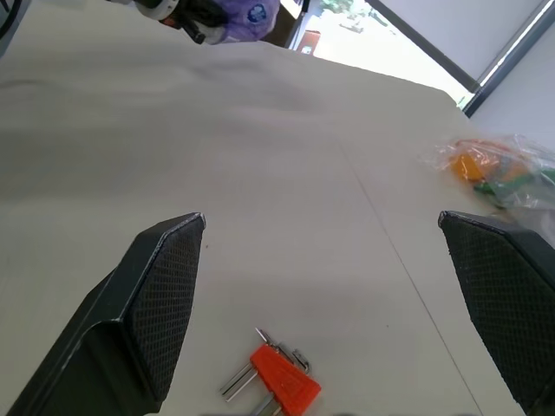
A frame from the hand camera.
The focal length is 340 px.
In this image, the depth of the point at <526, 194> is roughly 48.3 cm.
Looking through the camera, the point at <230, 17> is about 37.0 cm away.
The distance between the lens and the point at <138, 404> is 6.7 cm.
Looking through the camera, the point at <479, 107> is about 104.6 cm away.
